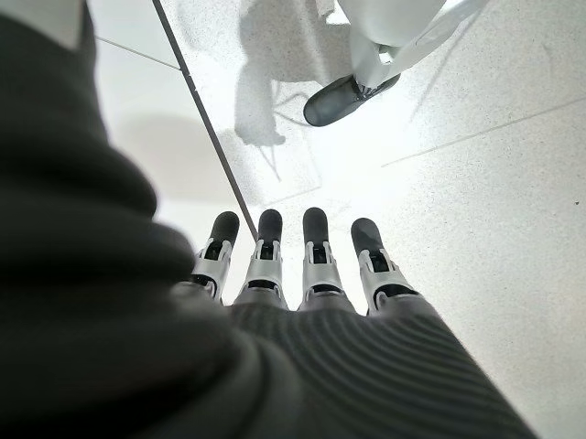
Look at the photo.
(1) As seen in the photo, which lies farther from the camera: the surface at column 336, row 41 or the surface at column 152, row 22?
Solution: the surface at column 336, row 41
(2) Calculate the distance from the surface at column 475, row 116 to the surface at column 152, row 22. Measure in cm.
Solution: 56.6 cm
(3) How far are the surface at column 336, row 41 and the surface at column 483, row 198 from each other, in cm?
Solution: 40.4 cm
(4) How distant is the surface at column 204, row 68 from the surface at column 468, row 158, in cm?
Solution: 53.4 cm
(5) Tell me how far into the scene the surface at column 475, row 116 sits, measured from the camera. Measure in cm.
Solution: 48.4 cm
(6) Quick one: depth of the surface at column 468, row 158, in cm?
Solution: 50.5 cm
